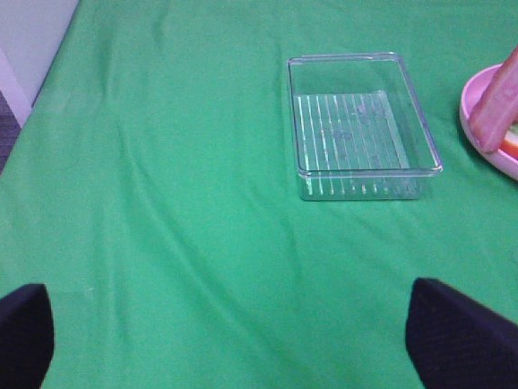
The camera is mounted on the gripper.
Relative to the gripper, how far over to the left or right is the bacon strip located at (495, 112)?
A: left 25.7 centimeters
B: right 25.7 centimeters
B

Along the direction of approach, how far does the bacon strip located at (495, 112) lie ahead of the tips?
A: 18.5 centimeters
B: 32.0 centimeters
B

